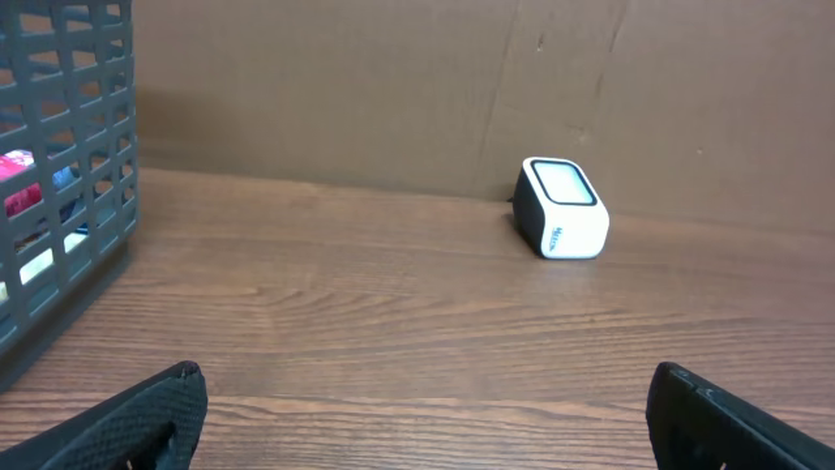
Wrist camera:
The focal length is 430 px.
In the gripper frame, the vertical correction needed to align with the grey basket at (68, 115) is 2.1 centimetres up.
The fingertips would come level with the grey basket after a forward move of 21.5 centimetres.
The lateral shift required before the jaws line up with the grey basket is 23.3 centimetres left.
